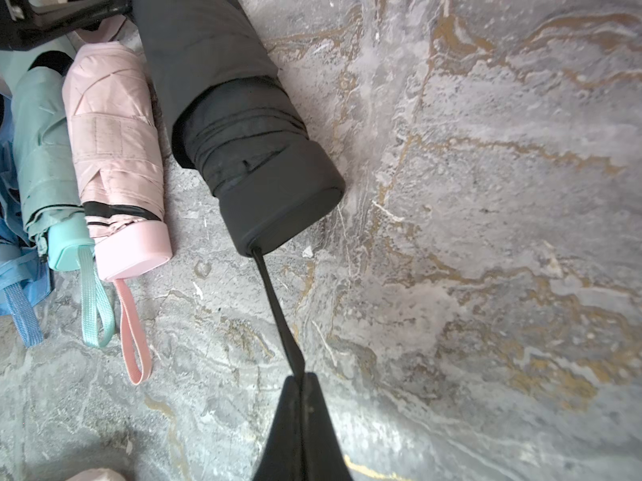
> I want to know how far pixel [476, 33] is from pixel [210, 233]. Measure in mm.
approximately 175 millimeters
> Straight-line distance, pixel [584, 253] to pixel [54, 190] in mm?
approximately 308 millimeters
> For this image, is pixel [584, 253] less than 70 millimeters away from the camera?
no
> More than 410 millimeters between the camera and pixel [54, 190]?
no
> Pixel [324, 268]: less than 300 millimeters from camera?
yes
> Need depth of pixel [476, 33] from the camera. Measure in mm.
approximately 130 millimeters
